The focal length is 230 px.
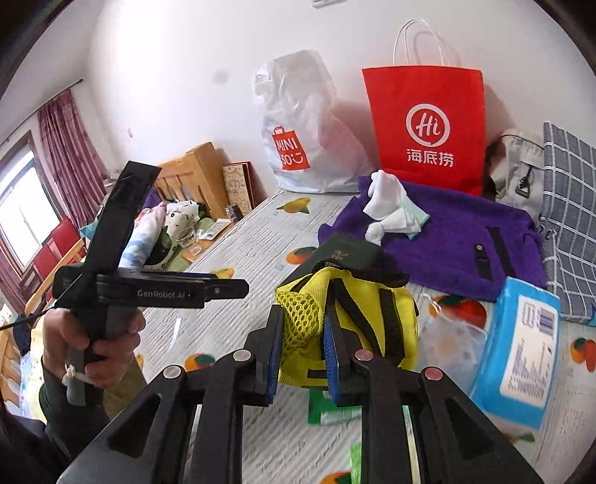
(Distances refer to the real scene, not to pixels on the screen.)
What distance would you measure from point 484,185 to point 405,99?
0.767 ft

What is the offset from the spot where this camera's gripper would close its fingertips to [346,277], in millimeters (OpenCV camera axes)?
(25, -22, 3)

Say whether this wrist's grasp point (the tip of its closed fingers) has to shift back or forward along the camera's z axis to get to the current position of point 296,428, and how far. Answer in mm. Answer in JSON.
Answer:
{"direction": "forward", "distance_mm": 61}

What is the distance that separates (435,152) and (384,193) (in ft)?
0.475

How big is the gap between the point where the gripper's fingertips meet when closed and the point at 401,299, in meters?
0.061

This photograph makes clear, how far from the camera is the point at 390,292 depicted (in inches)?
5.26

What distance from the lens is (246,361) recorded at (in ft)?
0.234

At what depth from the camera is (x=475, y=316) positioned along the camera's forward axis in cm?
22.1

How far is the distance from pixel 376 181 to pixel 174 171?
1.153 m

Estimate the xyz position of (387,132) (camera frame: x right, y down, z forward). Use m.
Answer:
(0.169, -0.239, 0.390)

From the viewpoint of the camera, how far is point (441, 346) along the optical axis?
0.699 ft

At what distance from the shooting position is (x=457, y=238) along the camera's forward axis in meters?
0.317

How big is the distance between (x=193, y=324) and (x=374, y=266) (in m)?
0.290

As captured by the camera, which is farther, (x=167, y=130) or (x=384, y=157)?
(x=167, y=130)

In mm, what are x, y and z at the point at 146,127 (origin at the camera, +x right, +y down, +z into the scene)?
(-1087, -873, 1137)

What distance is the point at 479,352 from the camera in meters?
0.187

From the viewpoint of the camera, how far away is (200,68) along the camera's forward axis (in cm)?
62.8

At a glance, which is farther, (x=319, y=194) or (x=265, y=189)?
(x=265, y=189)

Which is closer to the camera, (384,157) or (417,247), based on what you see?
(417,247)

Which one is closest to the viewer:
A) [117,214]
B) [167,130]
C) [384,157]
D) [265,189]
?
[117,214]

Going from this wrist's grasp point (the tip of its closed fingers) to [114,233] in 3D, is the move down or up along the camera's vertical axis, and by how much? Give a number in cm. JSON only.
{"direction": "up", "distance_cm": 5.0}

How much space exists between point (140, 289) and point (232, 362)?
9.6 cm

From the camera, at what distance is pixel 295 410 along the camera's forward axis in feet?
0.680

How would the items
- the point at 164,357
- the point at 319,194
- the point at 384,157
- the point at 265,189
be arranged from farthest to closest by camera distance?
the point at 265,189
the point at 319,194
the point at 384,157
the point at 164,357

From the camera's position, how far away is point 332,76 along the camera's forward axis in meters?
0.452

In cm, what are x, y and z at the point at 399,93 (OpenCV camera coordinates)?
(17.6, -29.0, 31.6)

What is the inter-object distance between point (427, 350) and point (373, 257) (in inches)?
5.14
